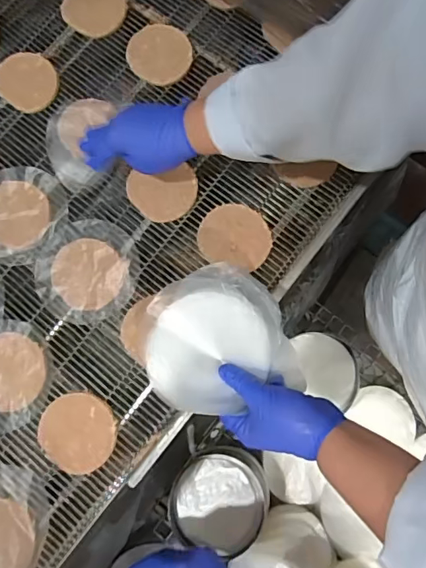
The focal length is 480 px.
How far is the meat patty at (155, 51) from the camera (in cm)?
62.6
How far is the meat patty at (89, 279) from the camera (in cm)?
56.7
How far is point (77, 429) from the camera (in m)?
0.529
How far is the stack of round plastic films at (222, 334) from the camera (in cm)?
48.5
